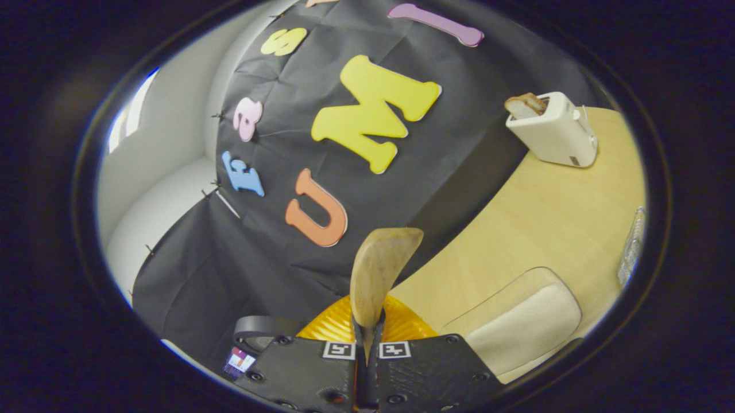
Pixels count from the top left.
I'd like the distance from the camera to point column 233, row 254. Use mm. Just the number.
887
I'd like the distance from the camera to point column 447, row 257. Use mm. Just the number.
599
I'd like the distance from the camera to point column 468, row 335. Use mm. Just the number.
288
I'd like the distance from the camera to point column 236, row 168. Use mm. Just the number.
804
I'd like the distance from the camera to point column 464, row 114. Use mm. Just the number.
385
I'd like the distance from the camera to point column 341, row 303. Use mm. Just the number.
119
